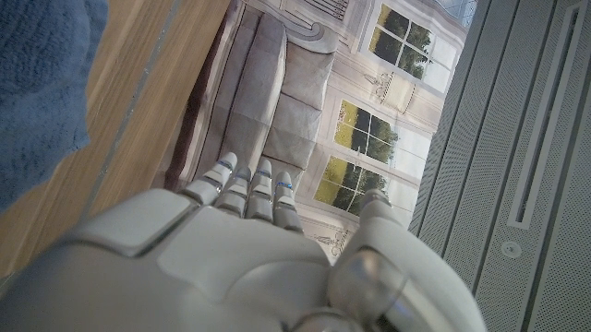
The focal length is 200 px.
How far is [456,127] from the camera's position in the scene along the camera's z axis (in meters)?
1.439

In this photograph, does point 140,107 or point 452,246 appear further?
point 452,246

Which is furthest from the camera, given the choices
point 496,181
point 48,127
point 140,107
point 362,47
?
point 496,181

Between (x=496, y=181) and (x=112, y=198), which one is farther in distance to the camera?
(x=496, y=181)

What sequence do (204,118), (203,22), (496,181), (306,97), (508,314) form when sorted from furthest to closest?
(496,181) > (508,314) > (306,97) > (204,118) > (203,22)

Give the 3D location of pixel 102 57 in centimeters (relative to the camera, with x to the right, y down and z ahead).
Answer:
(-20.9, -11.6, 22.5)

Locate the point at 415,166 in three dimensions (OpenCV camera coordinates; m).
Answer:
(0.462, -0.016, 0.765)

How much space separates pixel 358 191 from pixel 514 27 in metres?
1.708

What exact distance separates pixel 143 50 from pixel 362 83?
643 millimetres

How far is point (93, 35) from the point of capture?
165 mm

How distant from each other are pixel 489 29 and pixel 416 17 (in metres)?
1.311

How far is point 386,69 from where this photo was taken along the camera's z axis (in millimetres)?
737

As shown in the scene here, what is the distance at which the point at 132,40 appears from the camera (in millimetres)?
261

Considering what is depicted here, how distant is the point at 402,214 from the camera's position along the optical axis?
76.8 centimetres

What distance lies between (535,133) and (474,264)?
716 mm

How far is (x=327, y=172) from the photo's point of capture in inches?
26.28

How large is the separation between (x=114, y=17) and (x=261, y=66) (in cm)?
42.2

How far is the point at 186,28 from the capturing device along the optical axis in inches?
15.49

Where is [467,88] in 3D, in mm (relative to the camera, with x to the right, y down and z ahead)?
(1266, -545, 1469)

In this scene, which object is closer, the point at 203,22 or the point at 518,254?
the point at 203,22

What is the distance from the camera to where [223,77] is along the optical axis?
58.3 cm

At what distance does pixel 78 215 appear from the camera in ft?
0.964

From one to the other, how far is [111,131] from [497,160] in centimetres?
169.1
